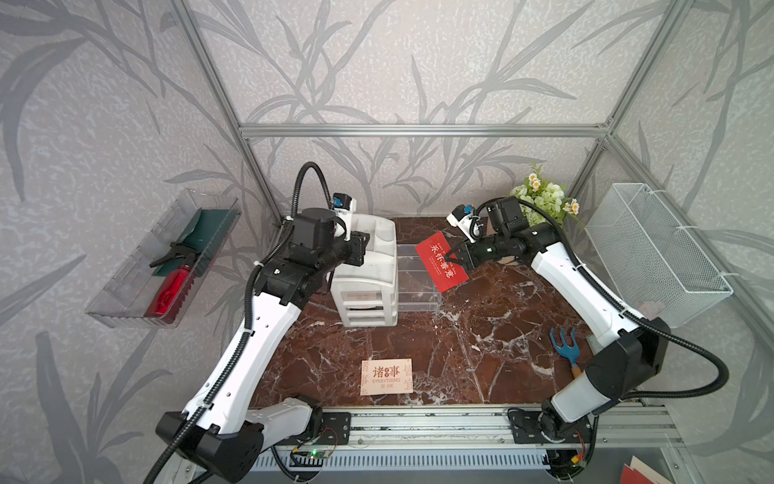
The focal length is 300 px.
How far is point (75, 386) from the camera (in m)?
0.517
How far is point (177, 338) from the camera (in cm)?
74.0
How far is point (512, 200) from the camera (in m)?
0.616
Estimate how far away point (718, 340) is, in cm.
65.0
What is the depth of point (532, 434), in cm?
73.6
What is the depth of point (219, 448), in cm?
35.5
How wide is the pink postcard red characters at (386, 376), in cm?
9.0
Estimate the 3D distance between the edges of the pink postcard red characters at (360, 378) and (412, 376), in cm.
14.4
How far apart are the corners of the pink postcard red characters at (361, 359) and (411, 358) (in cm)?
14.5
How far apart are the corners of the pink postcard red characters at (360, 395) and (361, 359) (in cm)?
9.3
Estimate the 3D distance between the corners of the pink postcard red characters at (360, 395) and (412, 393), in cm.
14.2
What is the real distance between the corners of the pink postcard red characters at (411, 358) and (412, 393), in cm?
8.9
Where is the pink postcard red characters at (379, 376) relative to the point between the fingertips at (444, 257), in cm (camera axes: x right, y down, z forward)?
-17.6, 33.9, 6.3
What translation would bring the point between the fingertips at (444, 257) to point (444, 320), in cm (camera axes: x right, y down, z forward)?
2.2, 20.9, 17.7
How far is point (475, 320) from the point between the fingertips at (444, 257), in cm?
29.5
